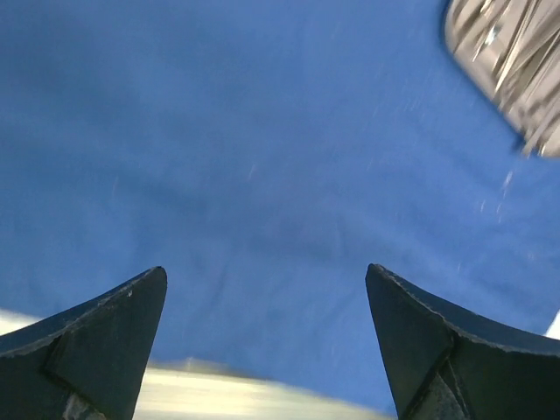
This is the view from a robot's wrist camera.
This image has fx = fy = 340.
fingertips—the blue cloth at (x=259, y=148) distance in inches? Roughly is fine.
Answer: 6 inches
